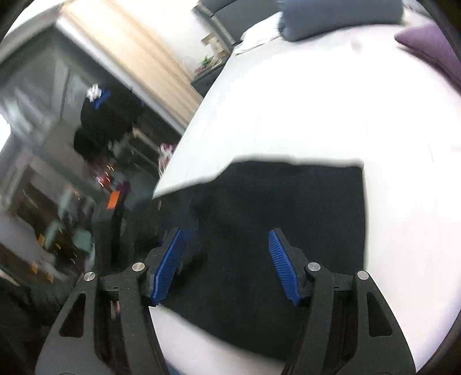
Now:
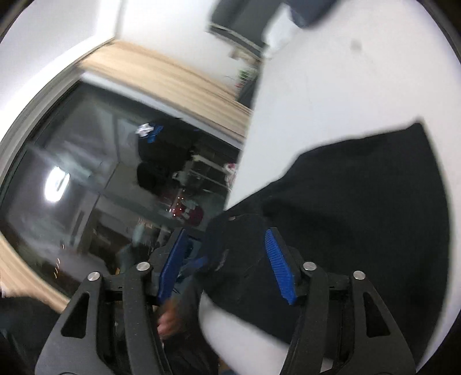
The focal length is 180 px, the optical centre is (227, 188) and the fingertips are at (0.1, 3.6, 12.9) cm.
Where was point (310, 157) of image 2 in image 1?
[242, 169]
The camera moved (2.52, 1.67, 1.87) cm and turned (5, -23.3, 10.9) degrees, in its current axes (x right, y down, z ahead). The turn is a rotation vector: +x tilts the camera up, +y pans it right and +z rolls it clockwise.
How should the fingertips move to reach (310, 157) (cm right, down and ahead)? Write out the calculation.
In image 1: (242, 169)
Lens distortion: too large to triangulate
Estimated depth ≈ 24.2 cm
Right of the camera ≈ 12.3 cm
Down from the camera ≈ -4.5 cm
From the fingertips = (right, down, depth) - fingertips = (12.3, -4.5, 24.2) - (0.1, 3.6, 12.9) = (12.2, -8.1, 11.3) cm
Between the fingers? no
